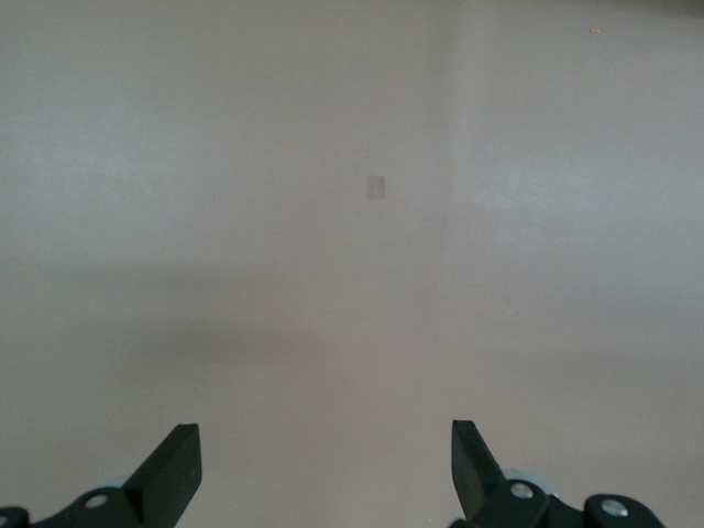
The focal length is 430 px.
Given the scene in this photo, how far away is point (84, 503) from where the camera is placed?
0.102 meters

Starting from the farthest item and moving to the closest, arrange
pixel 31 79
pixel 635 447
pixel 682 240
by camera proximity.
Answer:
pixel 635 447 > pixel 682 240 > pixel 31 79

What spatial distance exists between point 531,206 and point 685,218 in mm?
205

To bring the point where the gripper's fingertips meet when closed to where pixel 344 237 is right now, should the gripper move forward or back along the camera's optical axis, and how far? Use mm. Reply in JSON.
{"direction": "forward", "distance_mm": 385}

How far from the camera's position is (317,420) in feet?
1.910

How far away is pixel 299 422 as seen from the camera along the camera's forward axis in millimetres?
582

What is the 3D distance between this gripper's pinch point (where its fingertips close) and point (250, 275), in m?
0.413

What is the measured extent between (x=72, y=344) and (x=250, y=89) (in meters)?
0.407

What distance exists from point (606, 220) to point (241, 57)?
506 millimetres

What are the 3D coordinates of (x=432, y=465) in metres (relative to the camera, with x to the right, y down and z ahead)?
(0.108, 0.276, 0.594)

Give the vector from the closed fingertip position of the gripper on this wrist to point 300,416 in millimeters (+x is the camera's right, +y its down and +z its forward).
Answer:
(-64, 139, 417)

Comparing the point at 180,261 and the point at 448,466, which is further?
the point at 448,466

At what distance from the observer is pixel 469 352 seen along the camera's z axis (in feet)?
1.878

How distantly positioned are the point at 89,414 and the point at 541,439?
623 millimetres

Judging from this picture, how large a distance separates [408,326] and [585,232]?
261 mm

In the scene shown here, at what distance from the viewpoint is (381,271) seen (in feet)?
1.823

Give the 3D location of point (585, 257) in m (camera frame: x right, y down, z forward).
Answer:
(0.303, -0.014, 0.557)

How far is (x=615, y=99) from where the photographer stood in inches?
20.88

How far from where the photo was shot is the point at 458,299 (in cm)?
56.3

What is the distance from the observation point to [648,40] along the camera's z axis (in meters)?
0.522

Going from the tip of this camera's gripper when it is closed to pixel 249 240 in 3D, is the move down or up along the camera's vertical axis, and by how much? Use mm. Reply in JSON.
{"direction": "up", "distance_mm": 99}

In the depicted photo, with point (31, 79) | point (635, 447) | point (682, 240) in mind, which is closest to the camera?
point (31, 79)

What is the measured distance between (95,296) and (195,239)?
154 mm

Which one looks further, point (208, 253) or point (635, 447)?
point (635, 447)

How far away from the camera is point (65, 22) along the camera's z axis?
508 mm

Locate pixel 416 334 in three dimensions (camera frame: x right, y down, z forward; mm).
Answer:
(81, 88, 568)
